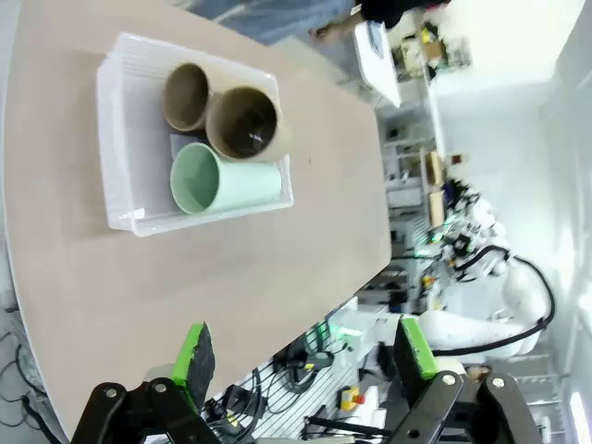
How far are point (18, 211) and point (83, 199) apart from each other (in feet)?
0.281

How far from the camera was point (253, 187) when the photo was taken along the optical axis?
0.434 metres

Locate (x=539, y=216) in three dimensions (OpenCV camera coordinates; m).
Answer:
(3.787, -0.186, 4.070)

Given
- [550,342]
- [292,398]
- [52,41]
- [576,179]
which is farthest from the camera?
[550,342]

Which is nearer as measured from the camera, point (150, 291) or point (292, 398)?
point (150, 291)

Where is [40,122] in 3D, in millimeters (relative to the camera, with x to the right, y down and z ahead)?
(-270, -116, 281)

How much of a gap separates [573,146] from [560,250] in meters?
1.563

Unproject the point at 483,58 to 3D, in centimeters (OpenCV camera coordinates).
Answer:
(267.0, -233.8, 364.1)

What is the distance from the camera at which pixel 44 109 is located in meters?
0.286

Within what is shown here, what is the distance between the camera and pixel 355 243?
1.144 m

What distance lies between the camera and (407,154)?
3835mm

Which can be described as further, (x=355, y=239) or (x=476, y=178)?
(x=476, y=178)

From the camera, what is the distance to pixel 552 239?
157.27 inches

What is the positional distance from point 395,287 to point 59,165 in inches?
106.43

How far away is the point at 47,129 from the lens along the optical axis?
0.954ft

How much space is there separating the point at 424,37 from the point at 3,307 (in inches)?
190.73

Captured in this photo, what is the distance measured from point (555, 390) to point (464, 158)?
369.9 cm

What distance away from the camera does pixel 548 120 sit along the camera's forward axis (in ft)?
12.001

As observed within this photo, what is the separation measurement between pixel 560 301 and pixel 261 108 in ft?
17.853

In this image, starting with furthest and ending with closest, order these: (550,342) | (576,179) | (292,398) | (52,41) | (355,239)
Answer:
(550,342)
(576,179)
(355,239)
(292,398)
(52,41)

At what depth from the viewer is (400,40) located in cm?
393.4

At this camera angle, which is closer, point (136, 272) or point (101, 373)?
point (101, 373)

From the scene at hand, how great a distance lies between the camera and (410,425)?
8.0 cm
